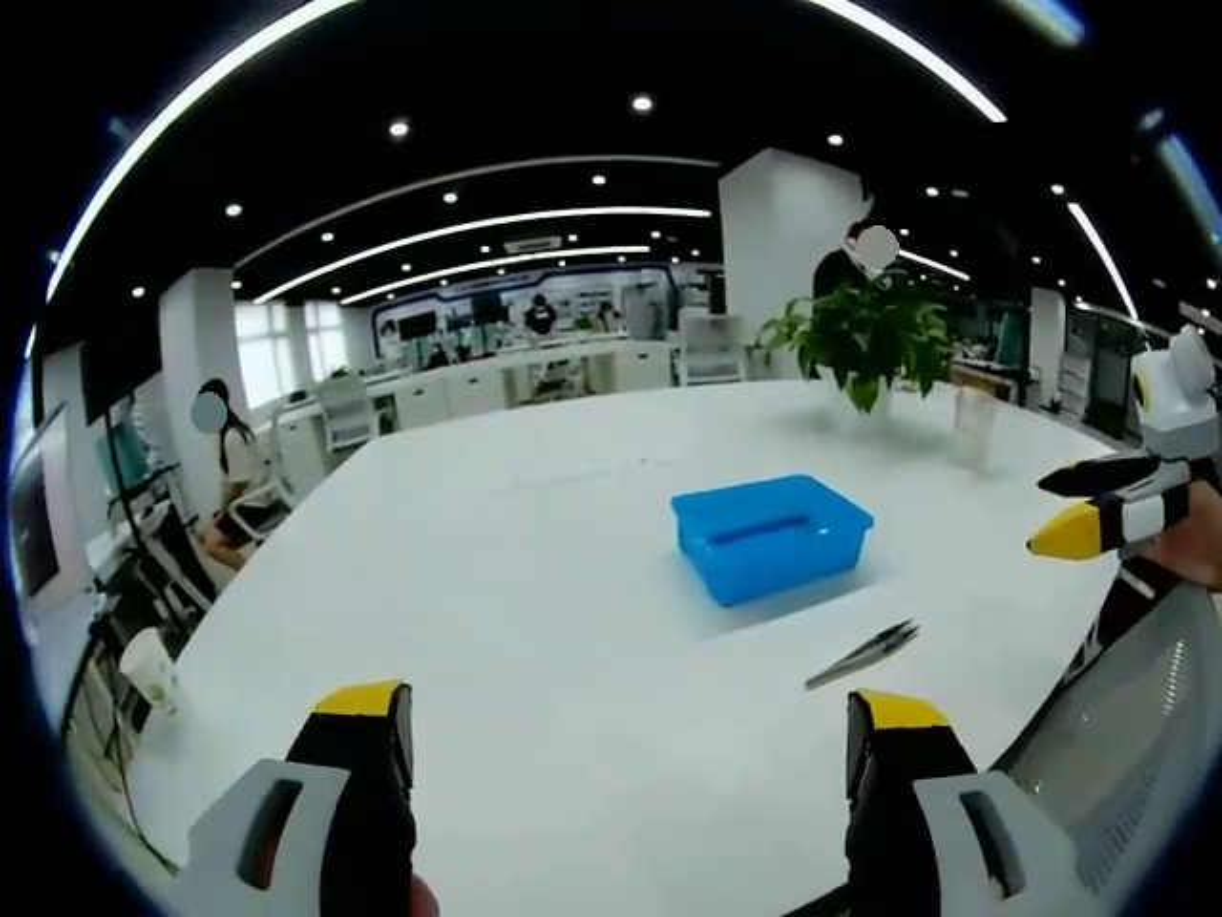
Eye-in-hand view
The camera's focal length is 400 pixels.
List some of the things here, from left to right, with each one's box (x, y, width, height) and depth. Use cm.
white cabinet: [277, 418, 51, 83]; 220.0 cm
office chair: [315, 374, 63, 79]; 228.0 cm
white cabinet: [393, 380, 58, 50]; 241.1 cm
computer monitor: [397, 311, 40, 29]; 440.3 cm
white cabinet: [445, 367, 63, 51]; 247.8 cm
computer monitor: [472, 292, 36, 35]; 459.5 cm
office chair: [527, 359, 65, 46]; 452.2 cm
white cabinet: [615, 342, 55, 50]; 270.6 cm
blue plastic box: [672, 476, 202, 132]; 40.6 cm
office chair: [678, 308, 69, 78]; 274.9 cm
green potted plant: [758, 273, 193, 142]; 54.7 cm
metal tweezers: [804, 619, 114, 73]; 25.7 cm

